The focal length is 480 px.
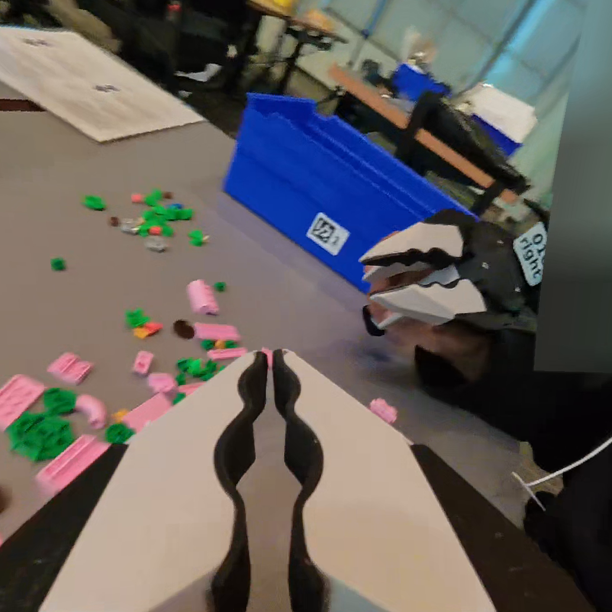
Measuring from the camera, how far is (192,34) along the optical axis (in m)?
2.196

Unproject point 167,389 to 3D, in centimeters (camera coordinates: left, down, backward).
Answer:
(8.4, 5.3, -27.6)

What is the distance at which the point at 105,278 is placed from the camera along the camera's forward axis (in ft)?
1.129

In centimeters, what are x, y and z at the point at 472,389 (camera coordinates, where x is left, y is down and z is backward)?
(-15.1, 8.3, -44.2)

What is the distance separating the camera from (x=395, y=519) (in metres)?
0.075

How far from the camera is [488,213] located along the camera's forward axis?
5.732 feet

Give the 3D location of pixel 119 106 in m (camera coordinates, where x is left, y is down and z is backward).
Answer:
(0.229, -0.227, -0.623)

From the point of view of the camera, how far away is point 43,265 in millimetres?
320

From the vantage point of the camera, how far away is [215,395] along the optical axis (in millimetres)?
107

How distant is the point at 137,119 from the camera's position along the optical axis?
24.50 inches

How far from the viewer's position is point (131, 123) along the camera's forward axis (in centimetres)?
59.7

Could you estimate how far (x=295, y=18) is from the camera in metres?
3.937
